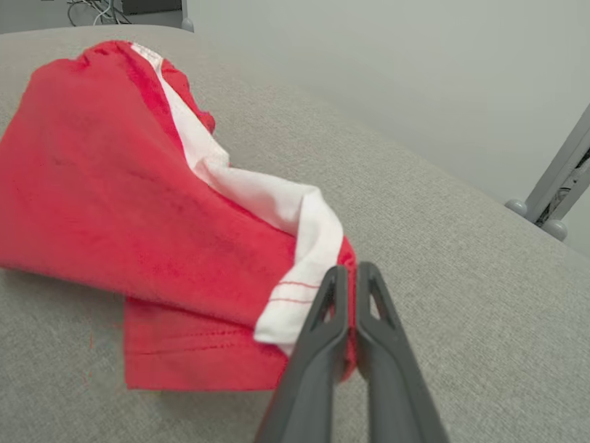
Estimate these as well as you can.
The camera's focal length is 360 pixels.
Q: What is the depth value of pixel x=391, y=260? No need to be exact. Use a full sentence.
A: From where the picture was taken, pixel x=391, y=260 is about 240 mm away.
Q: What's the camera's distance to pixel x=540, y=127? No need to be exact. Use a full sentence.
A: The scene depth at pixel x=540, y=127 is 503 mm.
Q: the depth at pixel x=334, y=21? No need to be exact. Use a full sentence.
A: In this image, the depth of pixel x=334, y=21 is roughly 699 mm.
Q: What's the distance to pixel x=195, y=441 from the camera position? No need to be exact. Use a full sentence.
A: The camera's distance to pixel x=195, y=441 comes out to 154 mm.
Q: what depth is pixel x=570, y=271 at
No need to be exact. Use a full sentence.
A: Relative to the camera, pixel x=570, y=271 sits at a depth of 266 mm.
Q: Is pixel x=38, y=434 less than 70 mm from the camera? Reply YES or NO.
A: NO.
